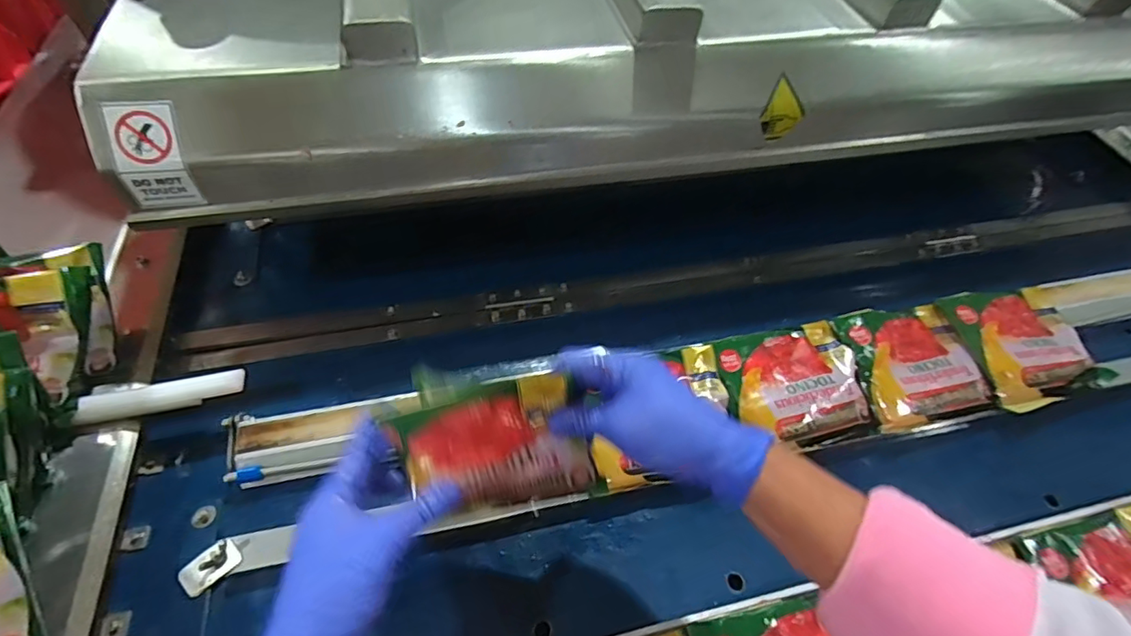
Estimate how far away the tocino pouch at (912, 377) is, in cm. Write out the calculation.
Endpoints: (867, 309), (921, 427)
Real span ≈ 13.4 cm
Span in the image = √((921 − 867)² + (427 − 309)²) = 130 px
Focal length ≈ 530 px
Depth = focal length × real span ÷ span in the image = 530 × 13.4 ÷ 130 = 54.6 cm
